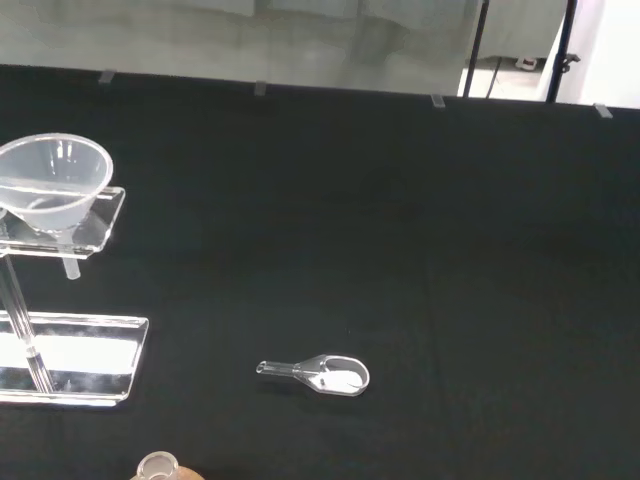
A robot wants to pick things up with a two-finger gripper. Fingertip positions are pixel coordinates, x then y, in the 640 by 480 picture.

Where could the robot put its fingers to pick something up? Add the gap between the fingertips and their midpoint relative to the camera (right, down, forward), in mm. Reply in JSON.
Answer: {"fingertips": [[328, 391], [339, 351]], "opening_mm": 48, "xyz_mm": [11, 125, 586]}

